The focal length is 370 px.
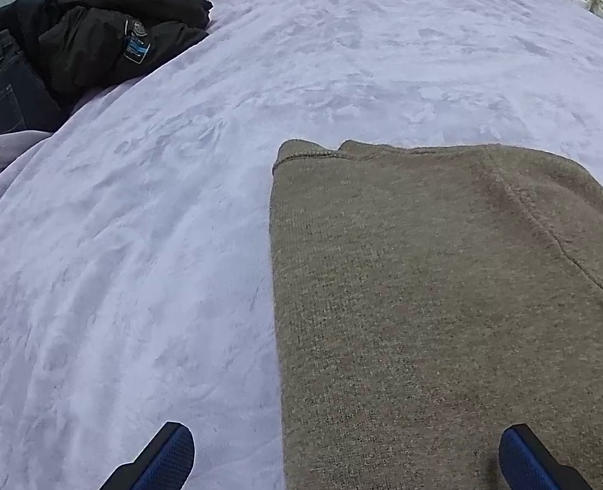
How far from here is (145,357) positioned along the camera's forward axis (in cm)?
20.0

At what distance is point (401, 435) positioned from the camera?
0.114m

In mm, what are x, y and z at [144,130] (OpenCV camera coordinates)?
(-196, -150, 416)

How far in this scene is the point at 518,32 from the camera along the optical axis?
465 millimetres

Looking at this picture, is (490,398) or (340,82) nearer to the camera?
(490,398)

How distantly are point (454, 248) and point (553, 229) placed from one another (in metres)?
0.064

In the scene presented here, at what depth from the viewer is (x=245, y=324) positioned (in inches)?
7.90

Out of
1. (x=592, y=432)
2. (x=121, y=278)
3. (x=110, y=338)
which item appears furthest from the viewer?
(x=121, y=278)

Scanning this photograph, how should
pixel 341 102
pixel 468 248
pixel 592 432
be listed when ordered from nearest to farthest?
pixel 592 432, pixel 468 248, pixel 341 102

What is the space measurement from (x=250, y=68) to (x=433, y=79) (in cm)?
23.4

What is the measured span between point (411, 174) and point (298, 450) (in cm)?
18.4

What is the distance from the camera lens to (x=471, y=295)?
0.153 metres

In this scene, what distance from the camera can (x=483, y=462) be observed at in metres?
0.101

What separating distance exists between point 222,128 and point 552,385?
0.359m

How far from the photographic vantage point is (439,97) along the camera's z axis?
0.350 metres

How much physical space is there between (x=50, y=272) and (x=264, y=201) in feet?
0.675

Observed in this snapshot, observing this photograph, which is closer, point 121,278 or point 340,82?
point 121,278

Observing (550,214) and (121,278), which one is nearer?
(550,214)

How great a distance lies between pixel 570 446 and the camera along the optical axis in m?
0.097

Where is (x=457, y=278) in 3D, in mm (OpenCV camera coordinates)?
(73, 14, 161)

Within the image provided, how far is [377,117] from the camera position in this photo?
1.097ft

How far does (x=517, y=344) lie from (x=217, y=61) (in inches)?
21.72

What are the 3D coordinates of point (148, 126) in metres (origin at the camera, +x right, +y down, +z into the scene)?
(-0.194, -0.157, 0.423)
